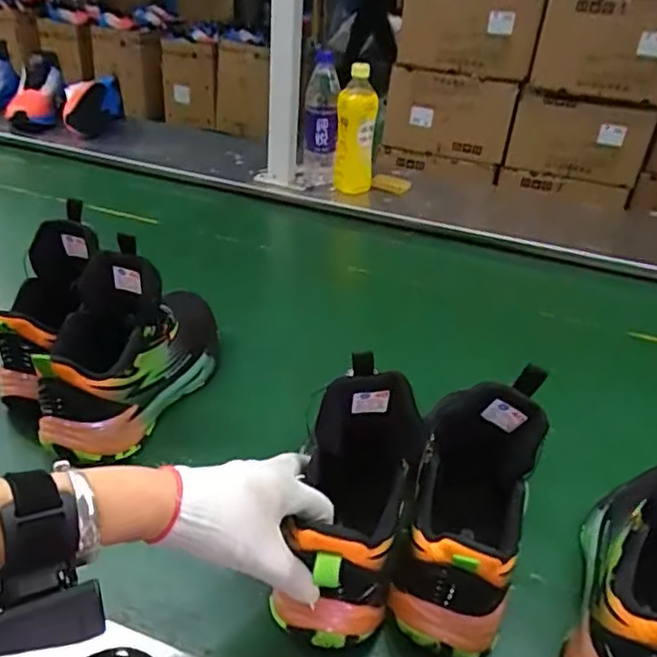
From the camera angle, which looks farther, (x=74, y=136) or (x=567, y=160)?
(x=567, y=160)

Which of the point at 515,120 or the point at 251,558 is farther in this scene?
the point at 515,120

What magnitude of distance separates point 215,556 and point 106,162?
1026 millimetres

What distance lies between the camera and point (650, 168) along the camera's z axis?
245.8 cm

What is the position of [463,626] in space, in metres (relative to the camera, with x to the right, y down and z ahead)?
(0.091, 0.202, 0.421)

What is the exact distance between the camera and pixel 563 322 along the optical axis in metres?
0.860

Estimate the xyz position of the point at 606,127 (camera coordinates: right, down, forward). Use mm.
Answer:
(1013, -730, 2277)

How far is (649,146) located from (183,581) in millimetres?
2480

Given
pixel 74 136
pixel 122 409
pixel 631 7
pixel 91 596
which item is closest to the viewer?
pixel 91 596

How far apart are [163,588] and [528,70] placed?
2.250 m

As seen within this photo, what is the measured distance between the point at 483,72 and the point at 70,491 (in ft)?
7.572

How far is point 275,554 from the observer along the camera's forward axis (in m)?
0.386

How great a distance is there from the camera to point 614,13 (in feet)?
6.695

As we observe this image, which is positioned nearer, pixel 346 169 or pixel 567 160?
pixel 346 169

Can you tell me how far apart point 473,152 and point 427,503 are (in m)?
2.260

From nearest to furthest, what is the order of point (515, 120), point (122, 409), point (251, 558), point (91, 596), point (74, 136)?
point (91, 596), point (251, 558), point (122, 409), point (74, 136), point (515, 120)

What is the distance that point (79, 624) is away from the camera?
33.3cm

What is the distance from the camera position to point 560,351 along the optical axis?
86.9cm

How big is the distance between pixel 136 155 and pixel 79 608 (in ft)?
3.461

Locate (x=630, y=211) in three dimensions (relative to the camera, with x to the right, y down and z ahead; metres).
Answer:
(1.231, -0.479, 2.549)

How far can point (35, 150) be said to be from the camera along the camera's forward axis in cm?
124.4

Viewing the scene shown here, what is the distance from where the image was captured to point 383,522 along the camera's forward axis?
44.5 centimetres

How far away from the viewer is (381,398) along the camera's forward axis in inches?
18.20
